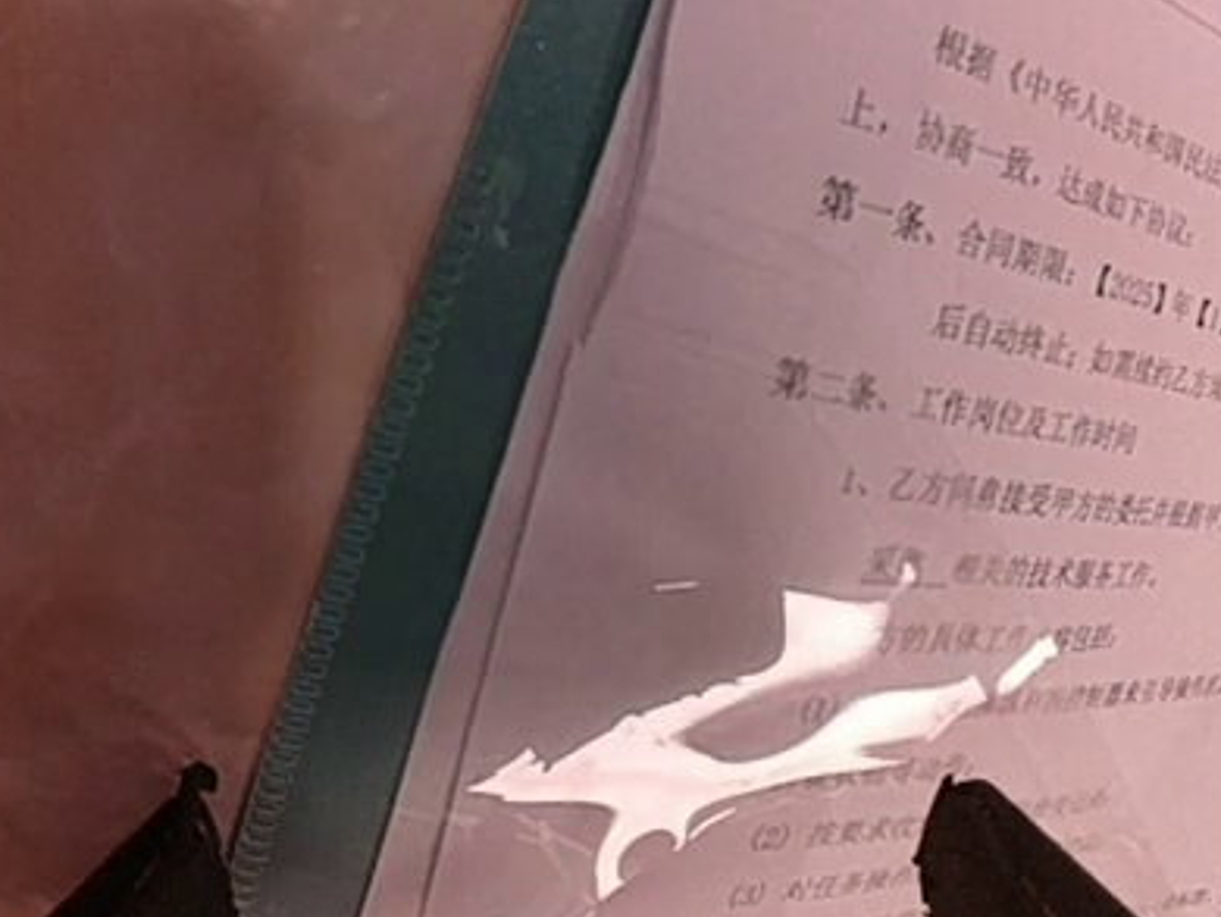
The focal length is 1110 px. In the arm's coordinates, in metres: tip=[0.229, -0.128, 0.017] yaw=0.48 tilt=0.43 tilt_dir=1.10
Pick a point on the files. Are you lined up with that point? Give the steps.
Files: pixel (1062, 336)
Where the gripper would land: (532, 779)
Error right in the picture ≈ 0.063 m
Error up in the picture ≈ 0.039 m
Picture right, in the arm's axes = (cos(yaw), sin(yaw)) = (cos(0.48), sin(0.48)) = (0.887, 0.462)
Picture up, in the arm's axes = (-sin(yaw), cos(yaw)) = (-0.462, 0.887)
Move = error right * picture right + error up * picture up = 0.063 * (0.887, 0.462) + 0.039 * (-0.462, 0.887) = (0.038, 0.064) m
Goal = tip + move = (0.229, -0.128) + (0.038, 0.064) = (0.267, -0.064) m
Length of the move = sqrt(0.038^2 + 0.064^2) = 0.074 m
Lined up (within 0.02 m)? 0.074 >= 0.02, so no
